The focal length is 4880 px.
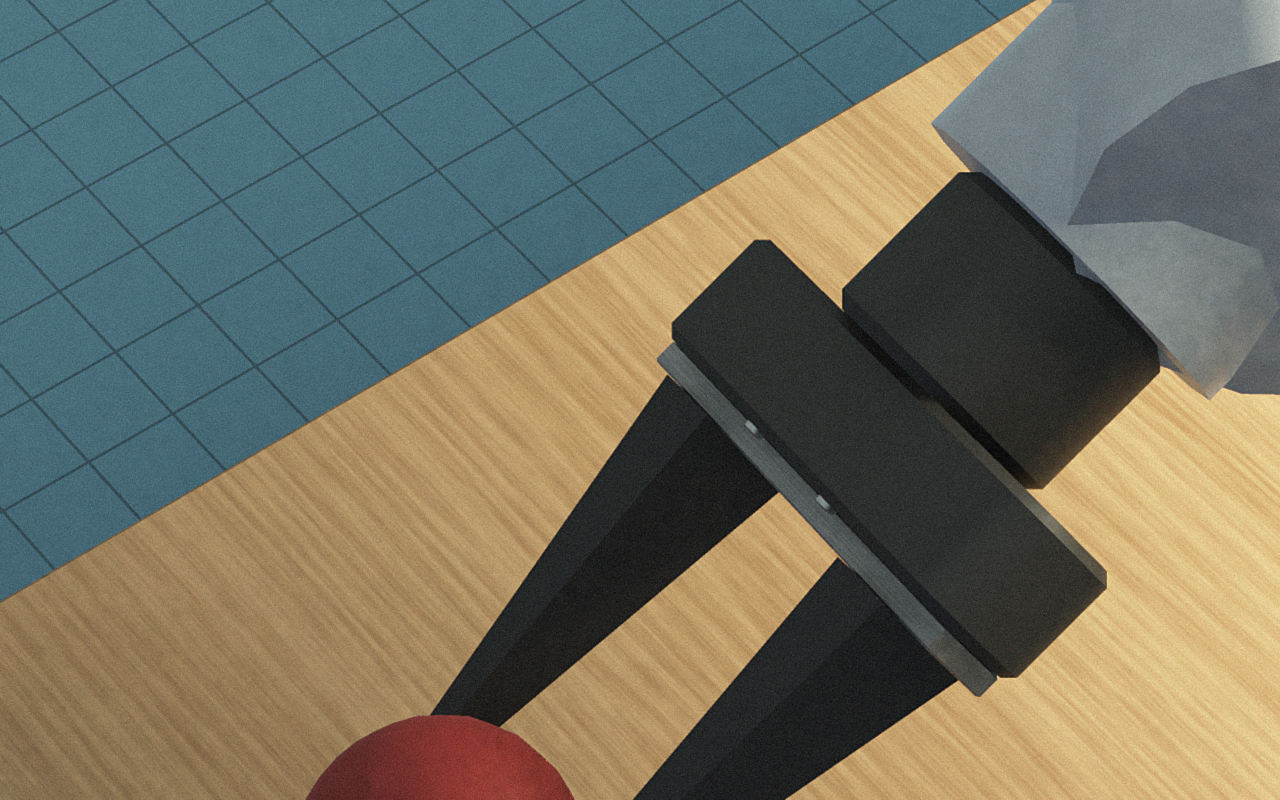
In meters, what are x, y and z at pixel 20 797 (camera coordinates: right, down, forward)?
(-0.149, 0.096, 1.175)

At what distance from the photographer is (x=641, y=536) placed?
1.044 metres

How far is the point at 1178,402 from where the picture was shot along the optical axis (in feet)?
4.128

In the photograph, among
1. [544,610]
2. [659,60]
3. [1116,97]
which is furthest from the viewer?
[659,60]

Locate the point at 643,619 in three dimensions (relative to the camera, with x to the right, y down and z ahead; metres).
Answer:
(0.001, 0.055, 1.211)

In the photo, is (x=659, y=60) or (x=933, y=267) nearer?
(x=933, y=267)

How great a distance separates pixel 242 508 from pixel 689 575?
11.5cm

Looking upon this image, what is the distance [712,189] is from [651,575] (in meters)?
0.270

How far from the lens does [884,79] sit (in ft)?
7.078

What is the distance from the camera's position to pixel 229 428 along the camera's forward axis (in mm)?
2026

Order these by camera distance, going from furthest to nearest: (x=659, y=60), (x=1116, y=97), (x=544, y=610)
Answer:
(x=659, y=60) → (x=544, y=610) → (x=1116, y=97)

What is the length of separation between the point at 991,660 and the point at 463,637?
0.869 feet

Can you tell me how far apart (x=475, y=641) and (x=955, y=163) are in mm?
204

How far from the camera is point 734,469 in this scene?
1046 mm

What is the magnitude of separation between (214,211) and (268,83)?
3.07 inches

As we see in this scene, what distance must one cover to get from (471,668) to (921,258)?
137mm

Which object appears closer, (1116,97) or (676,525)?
(1116,97)

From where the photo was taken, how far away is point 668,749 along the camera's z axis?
1.187 meters

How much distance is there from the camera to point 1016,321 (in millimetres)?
988

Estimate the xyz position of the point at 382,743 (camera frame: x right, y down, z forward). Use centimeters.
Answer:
(-5.3, 7.1, 101.0)

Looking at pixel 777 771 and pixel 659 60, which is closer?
pixel 777 771

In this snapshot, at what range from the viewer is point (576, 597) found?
104.4cm

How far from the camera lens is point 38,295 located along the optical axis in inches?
81.51
